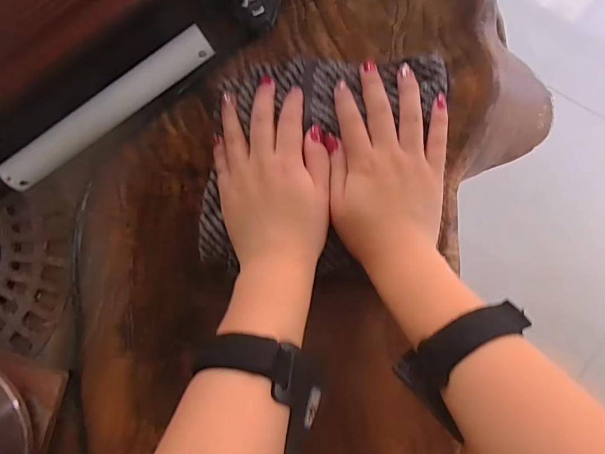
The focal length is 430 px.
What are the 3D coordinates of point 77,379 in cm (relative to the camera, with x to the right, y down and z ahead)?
(-19.3, 13.3, 36.9)

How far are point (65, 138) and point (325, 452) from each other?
1.126ft

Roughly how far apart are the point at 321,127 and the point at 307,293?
0.426ft

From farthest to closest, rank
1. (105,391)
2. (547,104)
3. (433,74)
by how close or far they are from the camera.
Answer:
(547,104) > (105,391) > (433,74)

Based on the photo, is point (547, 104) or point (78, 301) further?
point (547, 104)

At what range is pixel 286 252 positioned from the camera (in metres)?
0.29

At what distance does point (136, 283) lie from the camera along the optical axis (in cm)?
37.6

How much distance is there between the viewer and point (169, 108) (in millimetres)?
384

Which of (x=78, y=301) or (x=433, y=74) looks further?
(x=78, y=301)

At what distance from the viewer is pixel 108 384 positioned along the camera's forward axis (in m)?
0.37

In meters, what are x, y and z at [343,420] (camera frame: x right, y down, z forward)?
(0.035, 0.164, 0.346)

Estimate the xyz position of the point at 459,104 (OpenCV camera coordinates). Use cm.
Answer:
(13.1, -10.0, 35.5)

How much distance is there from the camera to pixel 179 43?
368 mm

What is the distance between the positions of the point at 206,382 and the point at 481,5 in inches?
14.26

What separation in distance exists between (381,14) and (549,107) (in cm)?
21.1

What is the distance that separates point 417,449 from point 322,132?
273 millimetres

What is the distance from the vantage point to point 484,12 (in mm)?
366

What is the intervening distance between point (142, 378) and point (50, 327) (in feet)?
0.30

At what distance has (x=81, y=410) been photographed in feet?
1.21

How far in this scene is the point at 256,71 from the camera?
362 millimetres

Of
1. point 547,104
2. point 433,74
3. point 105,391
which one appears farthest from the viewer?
point 547,104

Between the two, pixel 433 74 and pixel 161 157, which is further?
pixel 161 157

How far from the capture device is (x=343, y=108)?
1.087 ft
